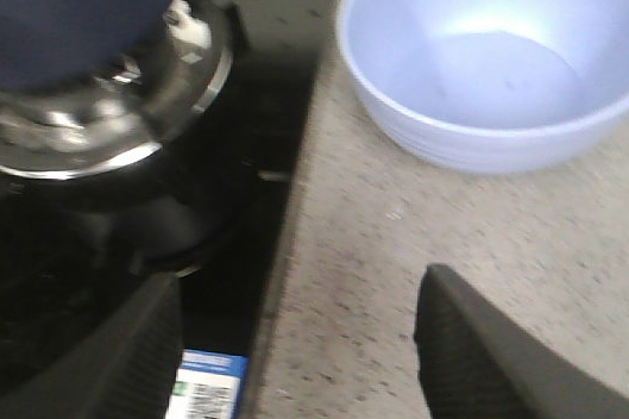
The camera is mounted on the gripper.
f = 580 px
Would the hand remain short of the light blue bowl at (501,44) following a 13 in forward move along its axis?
No.
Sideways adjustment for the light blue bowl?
4.7 in to the right.
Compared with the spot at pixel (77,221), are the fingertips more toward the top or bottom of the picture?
Bottom.
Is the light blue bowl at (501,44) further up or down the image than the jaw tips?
Up.
